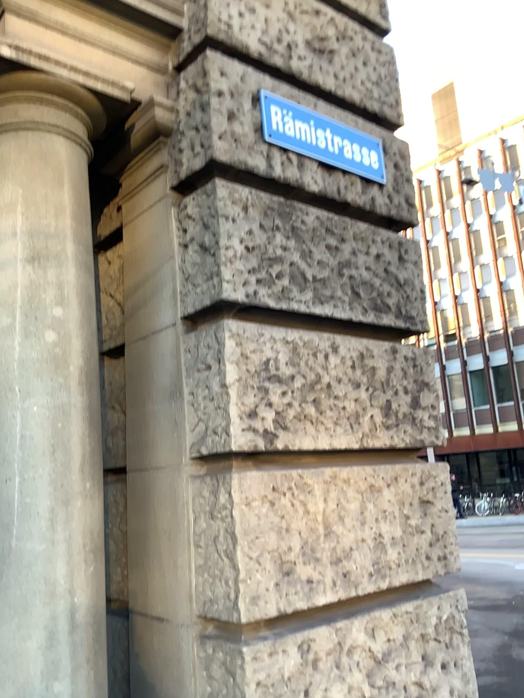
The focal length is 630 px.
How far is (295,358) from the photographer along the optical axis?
89.0 inches

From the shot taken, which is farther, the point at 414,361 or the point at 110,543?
the point at 414,361

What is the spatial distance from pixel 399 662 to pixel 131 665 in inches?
39.6

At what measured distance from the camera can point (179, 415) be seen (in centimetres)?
220

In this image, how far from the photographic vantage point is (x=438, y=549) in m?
2.57

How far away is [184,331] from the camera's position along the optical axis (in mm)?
2258

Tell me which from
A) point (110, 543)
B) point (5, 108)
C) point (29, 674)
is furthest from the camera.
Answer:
point (110, 543)

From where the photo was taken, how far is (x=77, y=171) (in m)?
2.16

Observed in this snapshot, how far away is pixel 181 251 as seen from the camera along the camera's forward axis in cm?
230

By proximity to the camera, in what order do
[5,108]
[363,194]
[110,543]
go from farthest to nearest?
[363,194], [110,543], [5,108]

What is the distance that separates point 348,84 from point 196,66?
0.78 m

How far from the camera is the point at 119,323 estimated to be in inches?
101

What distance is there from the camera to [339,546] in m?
2.21

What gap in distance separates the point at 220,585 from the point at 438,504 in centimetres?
108

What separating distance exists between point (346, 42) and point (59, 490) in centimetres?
227

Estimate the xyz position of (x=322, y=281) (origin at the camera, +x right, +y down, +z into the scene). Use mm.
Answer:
(231, -261, 2431)

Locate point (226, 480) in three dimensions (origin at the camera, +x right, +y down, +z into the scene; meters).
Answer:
(-0.11, 0.42, 2.02)

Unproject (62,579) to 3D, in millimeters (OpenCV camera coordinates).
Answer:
(-577, 666, 1826)

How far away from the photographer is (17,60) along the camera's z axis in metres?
2.08

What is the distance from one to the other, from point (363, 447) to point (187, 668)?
988 millimetres

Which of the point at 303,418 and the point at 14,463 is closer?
the point at 14,463

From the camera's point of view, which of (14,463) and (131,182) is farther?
(131,182)

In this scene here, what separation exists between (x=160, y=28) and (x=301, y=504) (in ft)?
6.19
